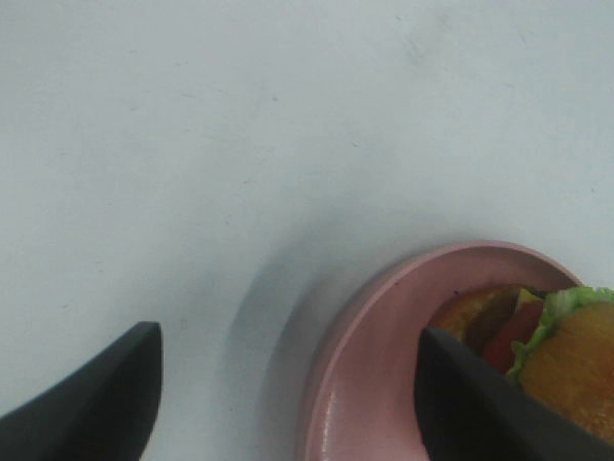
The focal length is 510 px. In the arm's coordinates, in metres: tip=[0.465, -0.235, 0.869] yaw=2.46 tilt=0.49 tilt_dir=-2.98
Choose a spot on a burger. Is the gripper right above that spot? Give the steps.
Burger: pixel (554, 344)
Going straight down, the gripper lands at: (204, 297)
Gap right in the image ≈ 0.131 m
Gap up in the image ≈ -0.015 m
Image right, in the arm's axes = (cos(yaw), sin(yaw)) = (cos(2.46), sin(2.46)) = (-0.777, 0.630)
Image up, in the arm's axes = (-sin(yaw), cos(yaw)) = (-0.630, -0.777)
Move = gap right × image right + gap up × image up = 0.131 × (-0.777, 0.630) + (-0.015) × (-0.630, -0.777) = (-0.092, 0.094) m
New position = tip + move = (0.465, -0.235) + (-0.092, 0.094) = (0.373, -0.141) m
Length of the move = √((-0.092)² + 0.094²) = 0.132 m
Lined up (within 0.02 m)? 0.132 ≥ 0.02, so no
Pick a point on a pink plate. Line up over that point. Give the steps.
Pink plate: pixel (360, 445)
Going straight down, the gripper lands at: (204, 297)
Gap right in the image ≈ 0.072 m
Gap up in the image ≈ -0.072 m
Image right, in the arm's axes = (cos(yaw), sin(yaw)) = (cos(2.46), sin(2.46)) = (-0.777, 0.630)
Image up, in the arm's axes = (-sin(yaw), cos(yaw)) = (-0.630, -0.777)
Move = gap right × image right + gap up × image up = 0.072 × (-0.777, 0.630) + (-0.072) × (-0.630, -0.777) = (-0.011, 0.101) m
New position = tip + move = (0.465, -0.235) + (-0.011, 0.101) = (0.454, -0.134) m
Length of the move = √((-0.011)² + 0.101²) = 0.102 m
Already lined up (within 0.02 m)? 0.102 ≥ 0.02, so no
